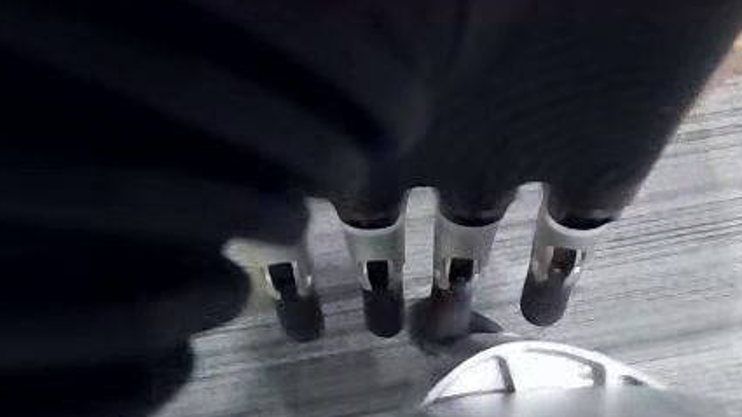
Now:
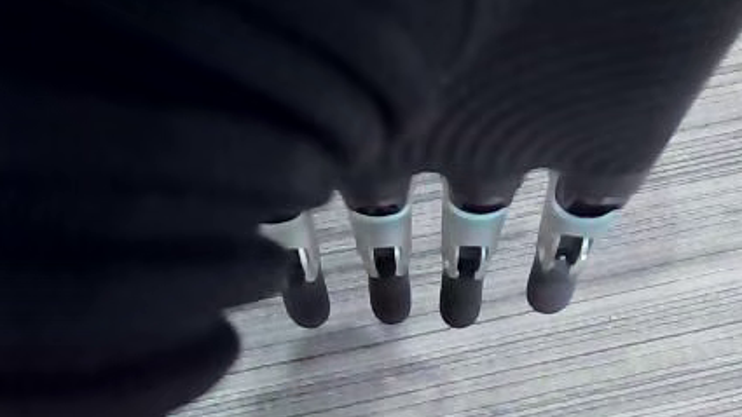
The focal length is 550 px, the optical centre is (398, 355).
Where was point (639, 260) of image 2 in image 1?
[695, 324]
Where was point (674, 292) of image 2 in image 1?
[729, 358]
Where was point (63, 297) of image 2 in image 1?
on the gripper
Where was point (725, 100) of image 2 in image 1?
out of view
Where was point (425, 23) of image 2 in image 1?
on the gripper
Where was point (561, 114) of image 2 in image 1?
on the gripper
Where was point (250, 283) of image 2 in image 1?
on the gripper
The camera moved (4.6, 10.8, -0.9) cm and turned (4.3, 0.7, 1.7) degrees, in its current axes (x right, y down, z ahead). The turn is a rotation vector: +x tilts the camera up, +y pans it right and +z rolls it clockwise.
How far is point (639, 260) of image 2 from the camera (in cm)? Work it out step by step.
In image 1: (695, 324)
Lens distortion: small
Corrected for the turn = (695, 324) rotated by (-4.3, -0.7, -1.7) degrees = (685, 357)
Shift in y = 357 - 260 = 97 px
Pixels from centre = 357 - 355 = 2 px
Depth = (focal length × move down - pixels from centre × move ahead) / shift = (550 × 10.8 - 2 × (-0.9)) / 97 = (5940 - (-1.8)) / 97 = 5941.8 / 97 = 61.3 cm
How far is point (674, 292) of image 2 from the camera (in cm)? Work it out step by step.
In image 1: (729, 358)
Lens distortion: small
Corrected for the turn = (729, 358) rotated by (-4.3, -0.7, -1.7) degrees = (721, 389)
Shift in y = 389 - 292 = 97 px
Pixels from centre = 389 - 355 = 34 px
Depth = (focal length × move down - pixels from centre × move ahead) / shift = (550 × 10.8 - 34 × (-0.9)) / 97 = (5940 - (-30.6)) / 97 = 5970.6 / 97 = 61.6 cm
